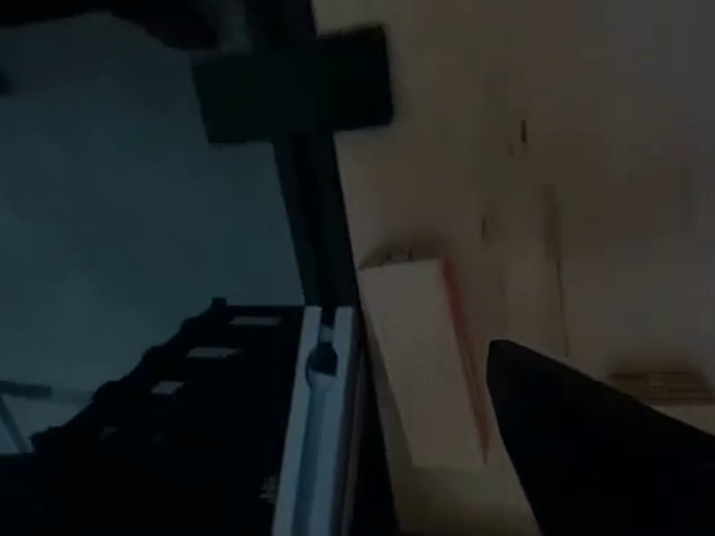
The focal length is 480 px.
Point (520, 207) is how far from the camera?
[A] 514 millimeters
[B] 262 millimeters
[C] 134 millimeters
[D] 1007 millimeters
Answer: C
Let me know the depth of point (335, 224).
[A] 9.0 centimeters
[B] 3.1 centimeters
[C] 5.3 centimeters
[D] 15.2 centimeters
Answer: D
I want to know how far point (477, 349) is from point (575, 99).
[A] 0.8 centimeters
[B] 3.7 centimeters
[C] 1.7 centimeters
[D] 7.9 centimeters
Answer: D
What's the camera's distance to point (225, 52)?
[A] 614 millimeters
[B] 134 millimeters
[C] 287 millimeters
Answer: B
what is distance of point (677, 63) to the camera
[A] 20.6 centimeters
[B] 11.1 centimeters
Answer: B
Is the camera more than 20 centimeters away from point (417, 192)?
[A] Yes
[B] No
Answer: B
